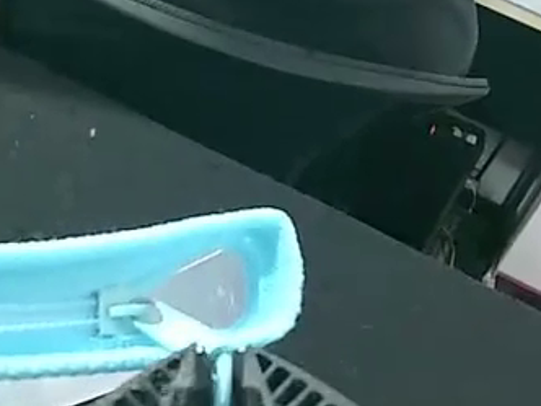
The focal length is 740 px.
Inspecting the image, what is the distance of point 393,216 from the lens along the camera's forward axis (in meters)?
1.278

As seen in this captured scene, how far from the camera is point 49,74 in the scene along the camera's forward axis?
0.515 meters

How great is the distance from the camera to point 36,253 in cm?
13.0

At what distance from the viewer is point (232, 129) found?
0.621m

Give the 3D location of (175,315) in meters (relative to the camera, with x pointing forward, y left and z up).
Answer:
(0.150, 0.020, -0.023)

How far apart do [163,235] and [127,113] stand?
37.2 cm

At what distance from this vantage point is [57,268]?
0.133m

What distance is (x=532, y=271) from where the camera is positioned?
4.556ft

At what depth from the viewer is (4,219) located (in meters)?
0.383

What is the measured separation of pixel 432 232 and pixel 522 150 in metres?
0.215

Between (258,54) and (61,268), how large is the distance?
443 millimetres

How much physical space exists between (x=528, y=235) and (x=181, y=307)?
4.353 ft

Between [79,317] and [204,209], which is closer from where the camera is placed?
[79,317]

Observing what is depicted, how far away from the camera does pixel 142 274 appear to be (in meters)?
0.144

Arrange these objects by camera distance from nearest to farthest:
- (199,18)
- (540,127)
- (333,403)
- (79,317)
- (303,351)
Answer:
(333,403) → (79,317) → (303,351) → (199,18) → (540,127)

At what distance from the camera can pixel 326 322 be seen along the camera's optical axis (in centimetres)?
39.3

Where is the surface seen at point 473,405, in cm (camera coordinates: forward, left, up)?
(37.6, -10.4, -10.4)

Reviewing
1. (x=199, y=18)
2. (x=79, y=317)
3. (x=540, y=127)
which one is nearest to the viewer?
(x=79, y=317)

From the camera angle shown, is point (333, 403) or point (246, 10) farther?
point (246, 10)

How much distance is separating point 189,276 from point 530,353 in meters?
0.328

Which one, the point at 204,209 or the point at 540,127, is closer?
the point at 204,209

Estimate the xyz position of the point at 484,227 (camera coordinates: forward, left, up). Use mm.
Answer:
(1334, -387, -44)

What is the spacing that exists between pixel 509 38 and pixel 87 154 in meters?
0.930
